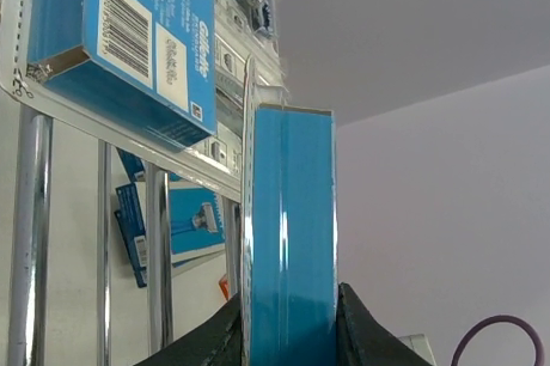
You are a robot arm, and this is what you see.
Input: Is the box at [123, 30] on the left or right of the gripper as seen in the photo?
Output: left
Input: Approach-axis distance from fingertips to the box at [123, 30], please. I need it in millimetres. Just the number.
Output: 69
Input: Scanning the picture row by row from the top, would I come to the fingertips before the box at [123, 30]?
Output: no
